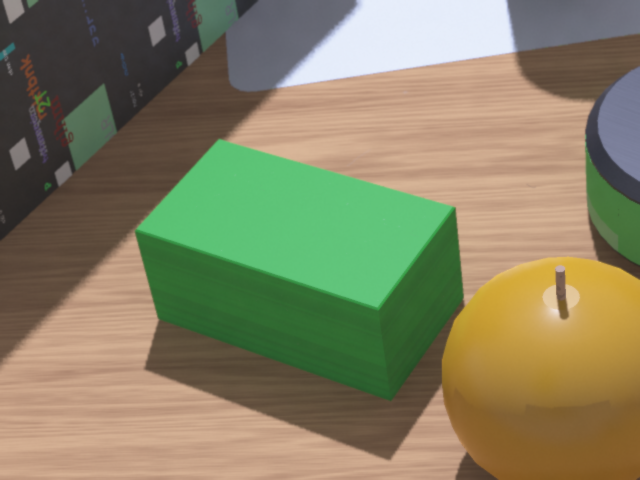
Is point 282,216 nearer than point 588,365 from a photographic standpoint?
No

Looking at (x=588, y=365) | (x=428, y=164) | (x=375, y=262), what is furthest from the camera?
(x=428, y=164)

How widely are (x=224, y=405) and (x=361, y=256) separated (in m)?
0.063

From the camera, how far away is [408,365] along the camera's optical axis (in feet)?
1.646

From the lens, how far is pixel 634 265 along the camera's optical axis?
0.528 metres

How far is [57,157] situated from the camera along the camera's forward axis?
0.586 meters

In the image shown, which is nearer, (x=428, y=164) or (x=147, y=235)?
(x=147, y=235)

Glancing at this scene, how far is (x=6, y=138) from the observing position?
56.0 centimetres

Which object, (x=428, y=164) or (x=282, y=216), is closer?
(x=282, y=216)

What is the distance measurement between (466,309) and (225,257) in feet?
0.269

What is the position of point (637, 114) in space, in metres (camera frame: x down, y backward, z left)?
(-0.040, -0.528, -0.101)

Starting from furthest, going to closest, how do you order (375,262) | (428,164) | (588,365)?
1. (428,164)
2. (375,262)
3. (588,365)

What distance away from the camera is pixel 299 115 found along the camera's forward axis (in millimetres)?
607

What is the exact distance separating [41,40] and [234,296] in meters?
0.121

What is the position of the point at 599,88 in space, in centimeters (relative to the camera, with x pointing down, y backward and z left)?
(-5.4, -59.7, -10.0)

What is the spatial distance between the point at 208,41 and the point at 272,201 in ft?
0.487

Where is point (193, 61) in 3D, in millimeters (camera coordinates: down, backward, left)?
(-68, -640, 49)

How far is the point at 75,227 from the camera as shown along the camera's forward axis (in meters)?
0.576

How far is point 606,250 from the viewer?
535 mm

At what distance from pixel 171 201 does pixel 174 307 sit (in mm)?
34

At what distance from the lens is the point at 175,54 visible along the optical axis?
24.68 inches

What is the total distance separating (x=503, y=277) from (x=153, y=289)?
12.7 centimetres

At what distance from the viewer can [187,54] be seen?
633mm
